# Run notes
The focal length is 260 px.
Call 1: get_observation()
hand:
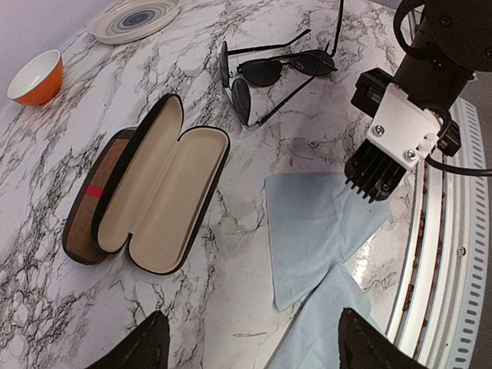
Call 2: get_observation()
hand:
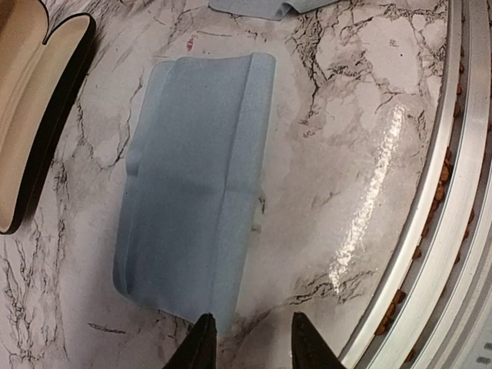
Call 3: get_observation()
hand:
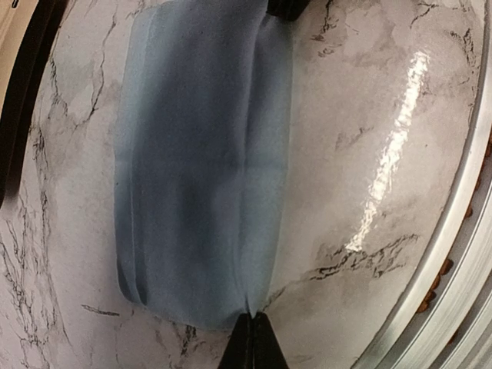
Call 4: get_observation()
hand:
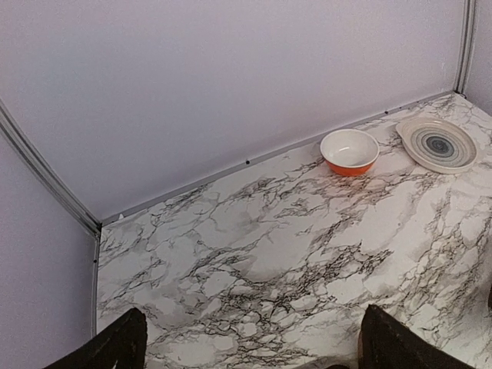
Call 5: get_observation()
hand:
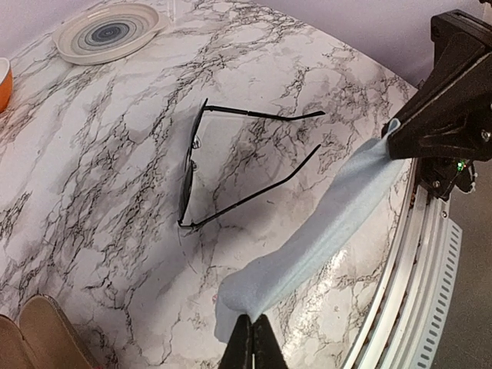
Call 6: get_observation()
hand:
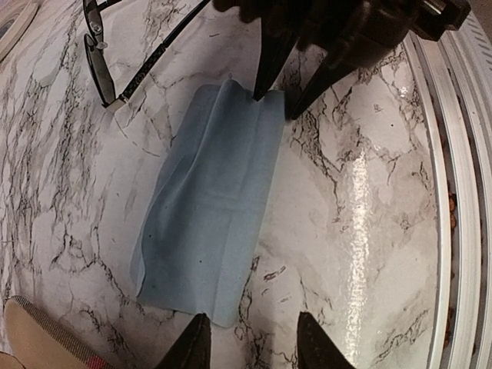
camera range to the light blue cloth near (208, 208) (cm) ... 14.2
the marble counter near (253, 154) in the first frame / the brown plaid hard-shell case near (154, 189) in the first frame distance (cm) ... 11.0
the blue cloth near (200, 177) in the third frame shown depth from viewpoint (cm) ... 9.3
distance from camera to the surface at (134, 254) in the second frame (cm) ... 12.4
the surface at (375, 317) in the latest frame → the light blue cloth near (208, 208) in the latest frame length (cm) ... 11.2
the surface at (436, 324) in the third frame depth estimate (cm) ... 8.3
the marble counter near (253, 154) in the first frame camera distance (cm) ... 27.9
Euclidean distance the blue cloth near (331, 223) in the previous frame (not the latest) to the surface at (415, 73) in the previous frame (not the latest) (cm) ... 57.3
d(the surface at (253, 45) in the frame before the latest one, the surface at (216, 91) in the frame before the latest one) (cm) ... 13.9
